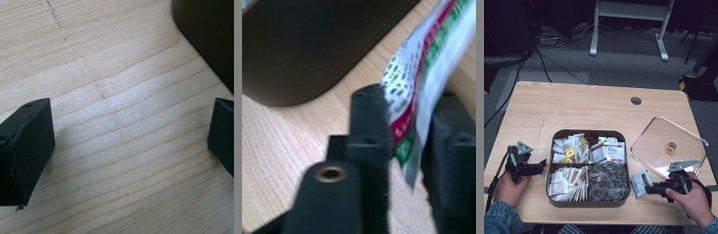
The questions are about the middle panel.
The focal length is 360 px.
Could you figure out which of the spot at pixel (364, 19) and the spot at pixel (307, 203) is farther away?
The spot at pixel (364, 19).
Compute the depth of the spot at pixel (371, 14) in camera coordinates.
15.4 centimeters.
Depth order question: does the spot at pixel (411, 226) come after the spot at pixel (461, 199) going away from the camera? Yes or no?
Yes.
How far into the scene is the spot at pixel (374, 69), counting from the camera?
16.9 centimeters.
What's the z-distance of the spot at pixel (364, 27) from the camera?
15.7 centimeters.
How far is the spot at pixel (364, 27) away from the spot at pixel (374, 69)?
2.1 centimeters.
